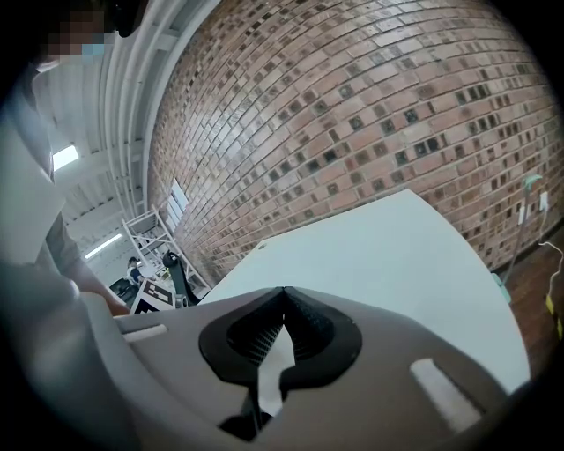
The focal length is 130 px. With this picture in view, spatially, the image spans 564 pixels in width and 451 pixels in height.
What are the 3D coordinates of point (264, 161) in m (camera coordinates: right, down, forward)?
(-0.088, -0.286, 0.588)

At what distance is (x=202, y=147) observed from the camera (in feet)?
2.36

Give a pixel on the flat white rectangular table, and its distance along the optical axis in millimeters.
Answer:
(379, 256), 230 millimeters

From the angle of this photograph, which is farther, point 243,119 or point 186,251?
point 186,251

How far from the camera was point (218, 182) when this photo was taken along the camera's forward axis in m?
0.79

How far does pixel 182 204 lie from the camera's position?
46.51 inches

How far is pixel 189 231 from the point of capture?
1.38 metres

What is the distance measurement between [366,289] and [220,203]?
92.6 centimetres

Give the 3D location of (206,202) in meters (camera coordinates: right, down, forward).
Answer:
(-0.599, -0.160, 0.945)

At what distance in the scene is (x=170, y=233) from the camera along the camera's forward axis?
189.7 centimetres

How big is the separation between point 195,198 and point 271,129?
888 millimetres

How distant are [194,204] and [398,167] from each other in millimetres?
1393

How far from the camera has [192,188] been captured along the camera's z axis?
3.148 ft

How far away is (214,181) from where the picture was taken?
80.2 cm

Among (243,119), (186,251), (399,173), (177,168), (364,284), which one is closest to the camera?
(364,284)

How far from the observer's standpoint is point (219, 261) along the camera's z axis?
1.31 metres

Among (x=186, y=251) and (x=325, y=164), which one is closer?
(x=325, y=164)

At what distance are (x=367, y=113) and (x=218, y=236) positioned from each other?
1236mm
